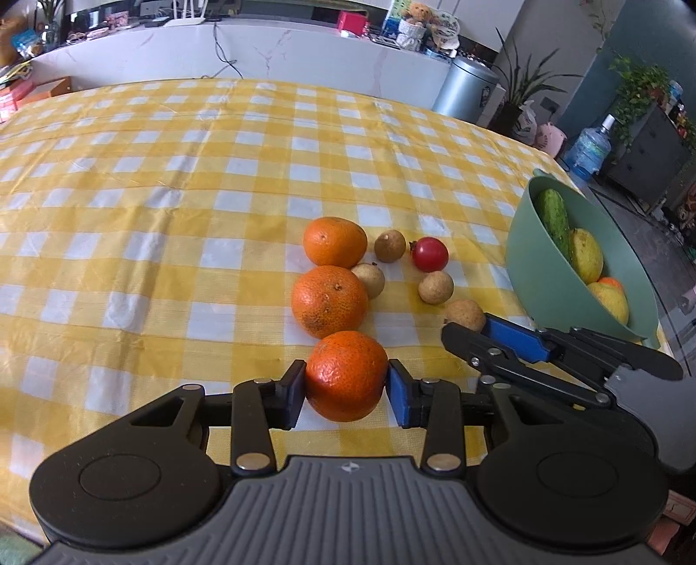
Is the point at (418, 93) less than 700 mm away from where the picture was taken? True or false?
false
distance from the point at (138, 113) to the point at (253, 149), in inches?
7.8 in
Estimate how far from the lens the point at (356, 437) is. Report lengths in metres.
I'd estimate 0.177 m.
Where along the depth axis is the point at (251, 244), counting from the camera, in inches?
Depth: 9.4 in.
